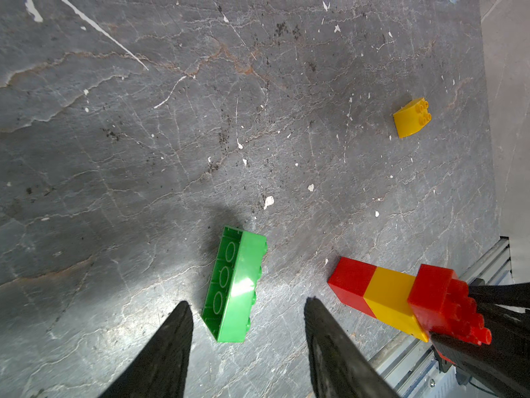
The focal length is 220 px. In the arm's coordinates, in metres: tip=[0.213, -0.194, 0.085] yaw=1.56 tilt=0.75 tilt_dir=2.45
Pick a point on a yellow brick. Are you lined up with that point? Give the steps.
Yellow brick: at (388, 291)
Spot straight below the gripper: (198, 274)
Gap right in the picture ≈ 0.138 m
Gap up in the picture ≈ -0.019 m
Picture right, in the arm's axes = (cos(yaw), sin(yaw)) = (cos(1.56), sin(1.56)) = (0.011, 1.000)
Picture up, in the arm's axes = (-sin(yaw), cos(yaw)) = (-1.000, 0.011)
Move = gap right * picture right + gap up * picture up = 0.138 * (0.011, 1.000) + (-0.019) * (-1.000, 0.011) = (0.021, 0.138) m
New position = tip + move = (0.213, -0.194) + (0.021, 0.138) = (0.234, -0.056) m
Distance to move = sqrt(0.021^2 + 0.138^2) = 0.140 m
Lined up (within 0.02 m)? 0.140 >= 0.02, so no
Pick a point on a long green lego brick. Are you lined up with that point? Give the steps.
Long green lego brick: at (231, 297)
Spot straight below the gripper: (198, 274)
Gap right in the picture ≈ 0.011 m
Gap up in the picture ≈ -0.008 m
Picture right, in the arm's axes = (cos(yaw), sin(yaw)) = (cos(1.56), sin(1.56)) = (0.011, 1.000)
Picture up, in the arm's axes = (-sin(yaw), cos(yaw)) = (-1.000, 0.011)
Move = gap right * picture right + gap up * picture up = 0.011 * (0.011, 1.000) + (-0.008) * (-1.000, 0.011) = (0.008, 0.011) m
New position = tip + move = (0.213, -0.194) + (0.008, 0.011) = (0.221, -0.183) m
Distance to move = sqrt(0.008^2 + 0.011^2) = 0.014 m
Lined up (within 0.02 m)? 0.014 < 0.02, so yes
